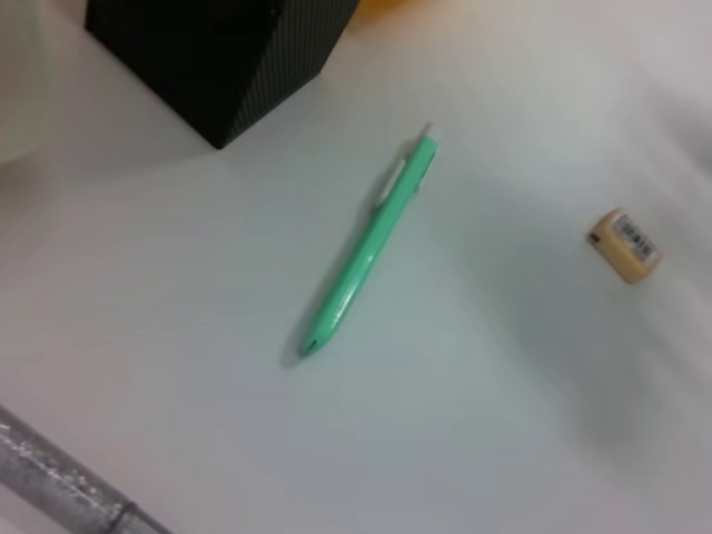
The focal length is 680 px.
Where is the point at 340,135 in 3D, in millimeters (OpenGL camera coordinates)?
(-3, 59, -298)

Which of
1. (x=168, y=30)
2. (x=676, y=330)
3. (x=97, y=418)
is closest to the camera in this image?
(x=97, y=418)

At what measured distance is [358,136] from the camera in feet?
0.99

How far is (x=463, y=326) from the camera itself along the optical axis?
0.28 meters

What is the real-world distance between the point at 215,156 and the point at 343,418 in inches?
4.43

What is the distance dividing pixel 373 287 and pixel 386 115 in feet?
0.30

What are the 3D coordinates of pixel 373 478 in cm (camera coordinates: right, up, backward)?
(0.9, -7.2, -23.5)

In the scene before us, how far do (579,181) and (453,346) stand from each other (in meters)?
0.14

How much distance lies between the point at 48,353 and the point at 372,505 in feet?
0.38

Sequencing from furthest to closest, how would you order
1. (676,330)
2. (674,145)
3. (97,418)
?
(674,145) → (676,330) → (97,418)

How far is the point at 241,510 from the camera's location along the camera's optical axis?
0.697 feet

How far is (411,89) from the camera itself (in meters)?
0.33

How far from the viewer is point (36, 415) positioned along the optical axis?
200 mm

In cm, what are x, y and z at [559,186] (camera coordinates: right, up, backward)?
(10.7, 4.2, -34.5)

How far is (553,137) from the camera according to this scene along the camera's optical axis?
36.0 centimetres

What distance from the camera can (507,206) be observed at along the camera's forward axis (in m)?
0.32

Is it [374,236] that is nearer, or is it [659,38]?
[374,236]

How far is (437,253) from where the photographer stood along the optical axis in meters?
0.29

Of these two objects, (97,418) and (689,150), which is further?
(689,150)

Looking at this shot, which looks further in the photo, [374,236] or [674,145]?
[674,145]

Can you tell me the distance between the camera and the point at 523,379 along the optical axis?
0.922 ft

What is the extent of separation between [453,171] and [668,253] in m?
0.13

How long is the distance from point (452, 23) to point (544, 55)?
0.06 meters
